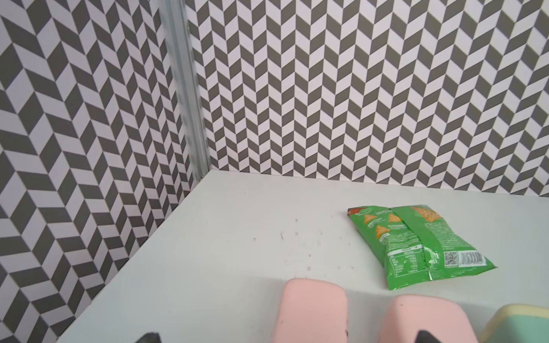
The camera depth at the surface at (32, 87) is 0.261 metres.
Between the surface at (32, 87) and the surface at (65, 115), the distance is 0.039 metres.
The picture puts the surface at (65, 115) at a depth of 0.294 metres.
